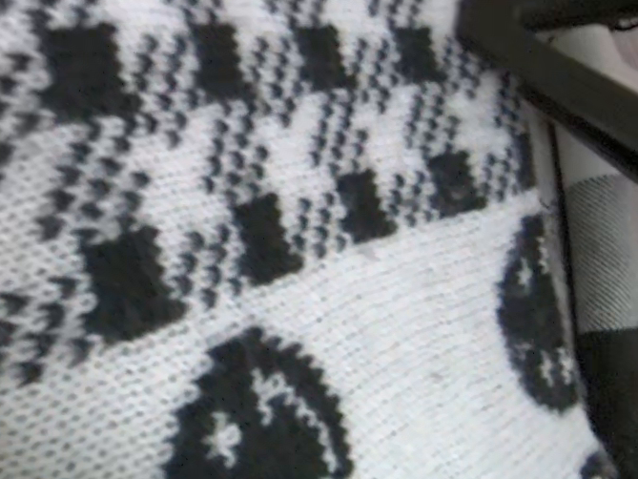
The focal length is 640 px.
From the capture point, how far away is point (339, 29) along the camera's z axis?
19.0 centimetres

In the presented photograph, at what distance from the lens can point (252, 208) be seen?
153 mm

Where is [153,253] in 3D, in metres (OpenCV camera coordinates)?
(-0.033, 0.003, 0.126)

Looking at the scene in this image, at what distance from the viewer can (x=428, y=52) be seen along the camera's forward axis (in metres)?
0.22

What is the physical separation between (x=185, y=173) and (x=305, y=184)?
0.04 meters

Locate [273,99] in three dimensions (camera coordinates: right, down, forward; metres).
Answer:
(-0.012, -0.032, 0.165)

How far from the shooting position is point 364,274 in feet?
0.60

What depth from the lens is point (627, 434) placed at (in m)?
0.37

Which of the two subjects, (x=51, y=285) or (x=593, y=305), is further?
(x=593, y=305)

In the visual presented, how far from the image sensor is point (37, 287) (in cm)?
10.6

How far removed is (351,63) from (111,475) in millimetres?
126

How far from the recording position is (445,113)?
0.22 metres

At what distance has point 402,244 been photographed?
199 mm

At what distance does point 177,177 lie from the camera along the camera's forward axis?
13.5cm

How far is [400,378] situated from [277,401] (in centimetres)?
4.9

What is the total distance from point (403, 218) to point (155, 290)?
9.4 centimetres

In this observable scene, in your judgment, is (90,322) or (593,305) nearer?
(90,322)

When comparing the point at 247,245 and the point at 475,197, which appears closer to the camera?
the point at 247,245

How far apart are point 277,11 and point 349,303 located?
72mm

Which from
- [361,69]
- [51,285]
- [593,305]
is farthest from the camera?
[593,305]

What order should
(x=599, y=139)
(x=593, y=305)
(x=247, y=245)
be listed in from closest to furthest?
(x=247, y=245), (x=599, y=139), (x=593, y=305)

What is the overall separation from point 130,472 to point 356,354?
0.250 ft

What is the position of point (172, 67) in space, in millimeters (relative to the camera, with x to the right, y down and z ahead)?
(-31, -35, 138)
